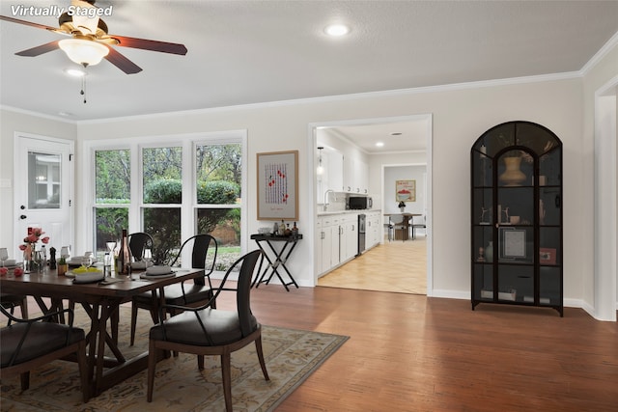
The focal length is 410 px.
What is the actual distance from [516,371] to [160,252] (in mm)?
5347

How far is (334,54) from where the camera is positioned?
12.9 feet

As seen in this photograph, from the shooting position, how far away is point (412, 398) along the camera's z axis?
248 cm

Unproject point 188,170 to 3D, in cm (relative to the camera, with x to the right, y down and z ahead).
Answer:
(-186, -55, 638)

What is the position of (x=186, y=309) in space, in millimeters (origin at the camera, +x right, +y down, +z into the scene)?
(-676, 572, 2275)

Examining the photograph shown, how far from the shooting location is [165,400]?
2436mm

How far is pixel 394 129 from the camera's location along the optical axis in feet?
27.0

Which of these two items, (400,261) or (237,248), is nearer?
(237,248)

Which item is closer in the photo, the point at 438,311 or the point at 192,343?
the point at 192,343

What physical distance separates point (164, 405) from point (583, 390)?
8.40 ft

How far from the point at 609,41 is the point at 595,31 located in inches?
12.0

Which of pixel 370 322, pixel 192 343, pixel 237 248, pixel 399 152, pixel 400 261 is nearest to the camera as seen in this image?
pixel 192 343

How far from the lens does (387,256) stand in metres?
8.88

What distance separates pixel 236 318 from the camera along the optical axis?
2559mm

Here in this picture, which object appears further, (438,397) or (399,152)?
(399,152)

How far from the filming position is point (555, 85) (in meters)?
4.55

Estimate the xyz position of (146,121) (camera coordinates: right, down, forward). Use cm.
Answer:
(-261, -136, 659)

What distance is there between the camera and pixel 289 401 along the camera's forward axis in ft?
8.00

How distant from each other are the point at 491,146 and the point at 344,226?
11.3 feet

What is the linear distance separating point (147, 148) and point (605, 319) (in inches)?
255

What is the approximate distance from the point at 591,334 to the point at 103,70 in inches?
213

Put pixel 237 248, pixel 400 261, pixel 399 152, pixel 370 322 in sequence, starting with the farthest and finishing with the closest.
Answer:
pixel 399 152 > pixel 400 261 > pixel 237 248 > pixel 370 322

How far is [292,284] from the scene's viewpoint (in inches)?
226
